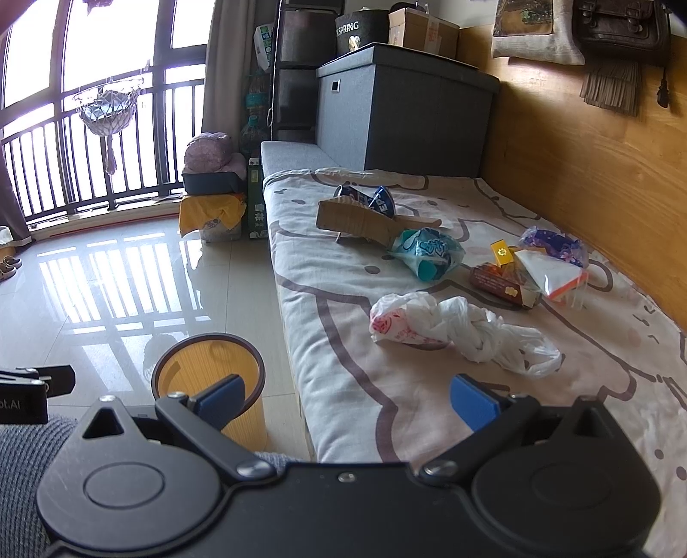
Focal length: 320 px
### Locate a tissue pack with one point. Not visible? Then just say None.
(551,272)

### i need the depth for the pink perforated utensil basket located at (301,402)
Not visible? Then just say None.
None

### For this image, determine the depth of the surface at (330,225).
40.5 cm

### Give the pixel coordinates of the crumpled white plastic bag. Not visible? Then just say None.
(454,330)

